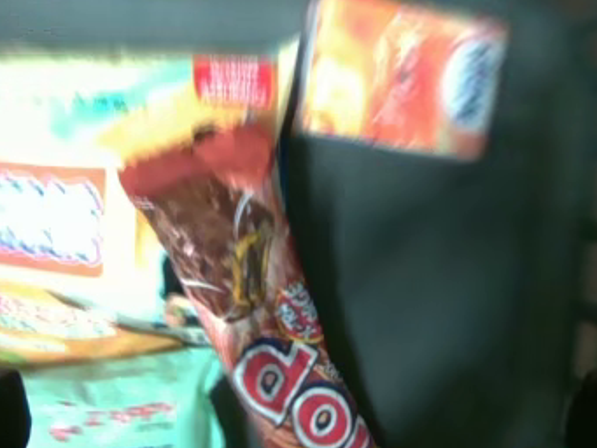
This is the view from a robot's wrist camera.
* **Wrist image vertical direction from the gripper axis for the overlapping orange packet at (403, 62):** up
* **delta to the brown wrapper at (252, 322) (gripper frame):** left by 14 mm / down by 57 mm / forward by 94 mm
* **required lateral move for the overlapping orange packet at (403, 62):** right
